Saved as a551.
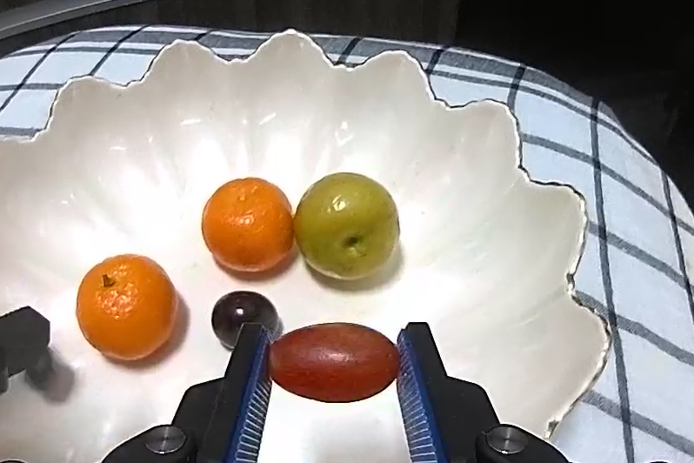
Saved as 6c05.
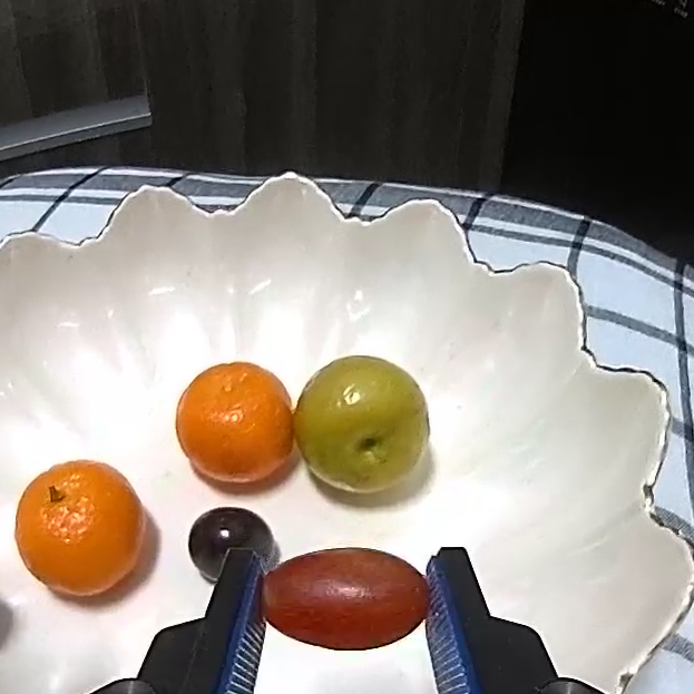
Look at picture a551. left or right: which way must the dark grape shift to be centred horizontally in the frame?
Right

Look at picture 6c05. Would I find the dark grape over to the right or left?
Left

